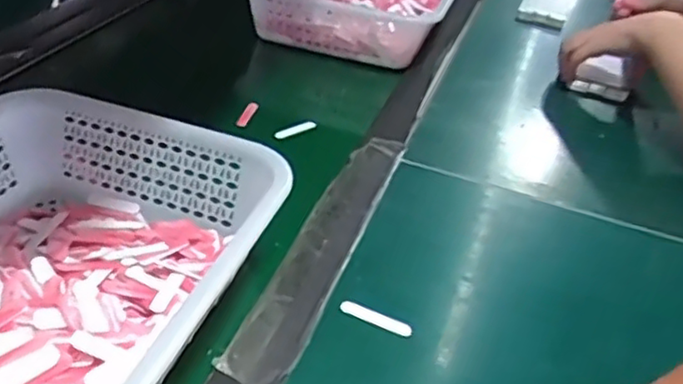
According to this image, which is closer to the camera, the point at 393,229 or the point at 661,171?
the point at 393,229

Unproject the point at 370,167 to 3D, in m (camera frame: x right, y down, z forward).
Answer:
(0.026, -0.023, 0.651)

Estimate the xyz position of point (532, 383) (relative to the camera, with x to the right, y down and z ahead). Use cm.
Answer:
(12.4, 12.6, 45.9)

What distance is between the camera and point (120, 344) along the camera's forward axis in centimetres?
36.5

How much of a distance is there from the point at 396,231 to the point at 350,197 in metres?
0.059

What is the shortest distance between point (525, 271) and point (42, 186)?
0.410 meters

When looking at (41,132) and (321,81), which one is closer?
(41,132)

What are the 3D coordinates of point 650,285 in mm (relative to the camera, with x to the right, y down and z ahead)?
(244, 74, 568)

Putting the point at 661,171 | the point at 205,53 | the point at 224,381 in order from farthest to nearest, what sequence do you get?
the point at 205,53
the point at 661,171
the point at 224,381

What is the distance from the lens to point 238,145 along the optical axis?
0.505m

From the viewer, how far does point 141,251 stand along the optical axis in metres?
0.481

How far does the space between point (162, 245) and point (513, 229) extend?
30.0 cm

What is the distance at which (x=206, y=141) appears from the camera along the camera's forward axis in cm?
51.4

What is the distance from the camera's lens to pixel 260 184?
0.511m

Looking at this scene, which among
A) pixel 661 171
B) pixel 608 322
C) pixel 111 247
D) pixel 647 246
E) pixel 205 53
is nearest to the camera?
pixel 111 247

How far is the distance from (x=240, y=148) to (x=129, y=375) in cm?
20.5

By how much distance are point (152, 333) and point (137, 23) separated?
53.9cm

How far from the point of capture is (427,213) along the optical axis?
0.608 meters

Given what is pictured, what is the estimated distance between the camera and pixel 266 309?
47.2cm

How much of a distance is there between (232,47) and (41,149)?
0.364 metres

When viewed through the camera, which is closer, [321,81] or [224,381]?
[224,381]

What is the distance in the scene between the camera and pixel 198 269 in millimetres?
478

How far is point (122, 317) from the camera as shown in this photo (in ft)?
1.273
